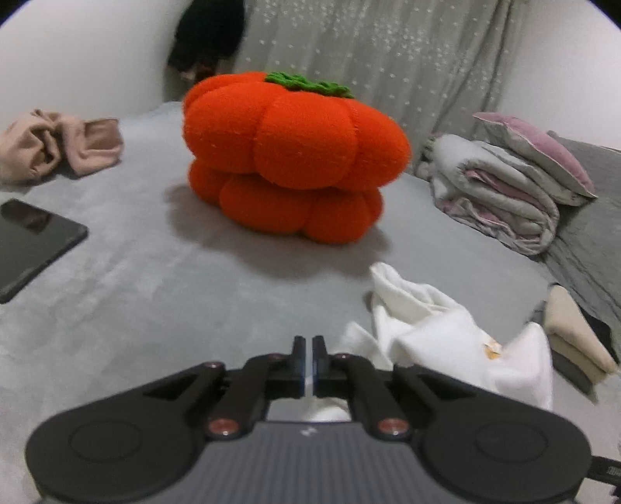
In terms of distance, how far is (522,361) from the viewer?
241mm

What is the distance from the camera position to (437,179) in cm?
105.5

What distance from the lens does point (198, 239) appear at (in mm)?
370

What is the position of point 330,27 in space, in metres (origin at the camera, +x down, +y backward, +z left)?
(-1.907, -1.632, -0.171)

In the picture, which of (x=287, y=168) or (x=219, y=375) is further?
(x=287, y=168)

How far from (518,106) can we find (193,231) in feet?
7.60

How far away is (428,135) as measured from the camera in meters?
1.96

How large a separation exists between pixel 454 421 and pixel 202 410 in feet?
0.23

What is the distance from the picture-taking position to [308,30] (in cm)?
166.9

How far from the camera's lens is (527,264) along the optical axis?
0.77 meters

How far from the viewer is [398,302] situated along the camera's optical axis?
1.123 feet

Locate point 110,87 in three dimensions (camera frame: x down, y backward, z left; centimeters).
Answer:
(-123.7, -128.4, 129.7)

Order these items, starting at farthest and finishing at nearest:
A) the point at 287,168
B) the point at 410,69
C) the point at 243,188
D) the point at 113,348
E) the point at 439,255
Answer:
the point at 410,69, the point at 439,255, the point at 243,188, the point at 287,168, the point at 113,348

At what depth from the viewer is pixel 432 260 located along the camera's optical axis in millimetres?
543

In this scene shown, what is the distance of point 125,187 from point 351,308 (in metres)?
0.44

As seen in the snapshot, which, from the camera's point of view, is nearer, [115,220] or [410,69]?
[115,220]

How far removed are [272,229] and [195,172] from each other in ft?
0.57

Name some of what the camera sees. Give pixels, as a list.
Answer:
- dark tablet (27,243)
- garment (446,338)
